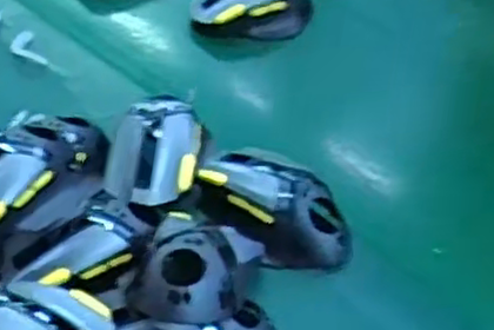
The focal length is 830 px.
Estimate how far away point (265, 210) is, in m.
0.543
